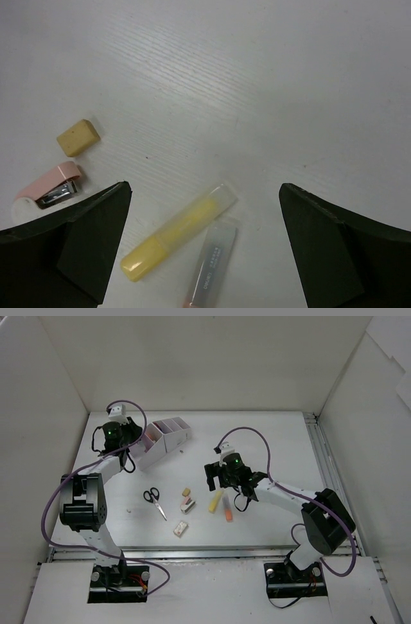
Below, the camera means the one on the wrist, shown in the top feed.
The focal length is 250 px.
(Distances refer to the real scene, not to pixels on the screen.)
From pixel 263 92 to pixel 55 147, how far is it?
0.667 ft

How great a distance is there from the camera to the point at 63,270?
0.082 metres

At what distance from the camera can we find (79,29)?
0.247 meters

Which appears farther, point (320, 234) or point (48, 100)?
point (48, 100)

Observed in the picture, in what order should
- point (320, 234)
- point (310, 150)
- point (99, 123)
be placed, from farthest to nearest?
point (99, 123) → point (310, 150) → point (320, 234)

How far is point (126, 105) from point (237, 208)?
5.46 inches

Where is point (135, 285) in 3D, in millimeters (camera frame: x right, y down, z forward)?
(-62, 121, 229)

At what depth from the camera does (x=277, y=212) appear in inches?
8.60

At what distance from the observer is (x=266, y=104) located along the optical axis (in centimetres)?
22.4

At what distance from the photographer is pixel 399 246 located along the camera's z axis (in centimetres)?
5.7

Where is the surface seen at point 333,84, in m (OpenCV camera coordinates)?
(0.113, -0.059, 0.218)

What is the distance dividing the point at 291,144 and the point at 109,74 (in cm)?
18.2

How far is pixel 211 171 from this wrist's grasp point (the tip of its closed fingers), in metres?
0.078

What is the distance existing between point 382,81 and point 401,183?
0.286 ft

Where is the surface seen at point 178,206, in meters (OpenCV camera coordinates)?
(-0.022, 0.049, 0.228)

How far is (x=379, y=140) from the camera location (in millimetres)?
212

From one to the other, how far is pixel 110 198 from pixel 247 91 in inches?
6.06

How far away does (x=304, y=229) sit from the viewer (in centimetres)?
11.1

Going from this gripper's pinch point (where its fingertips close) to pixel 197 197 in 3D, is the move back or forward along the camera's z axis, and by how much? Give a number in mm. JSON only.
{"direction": "forward", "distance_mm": 77}

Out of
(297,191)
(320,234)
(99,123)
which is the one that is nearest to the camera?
(320,234)

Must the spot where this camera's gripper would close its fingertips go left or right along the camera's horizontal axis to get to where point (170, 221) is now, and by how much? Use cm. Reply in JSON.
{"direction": "left", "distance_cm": 3.0}

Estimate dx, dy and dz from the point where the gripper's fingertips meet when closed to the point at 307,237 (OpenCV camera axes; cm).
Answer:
(4.5, 1.5, -4.1)

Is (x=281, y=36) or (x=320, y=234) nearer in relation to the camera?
(x=320, y=234)

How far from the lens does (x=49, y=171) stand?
0.723ft

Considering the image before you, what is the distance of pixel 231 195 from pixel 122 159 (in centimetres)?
10.6

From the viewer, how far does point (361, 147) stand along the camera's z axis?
213mm
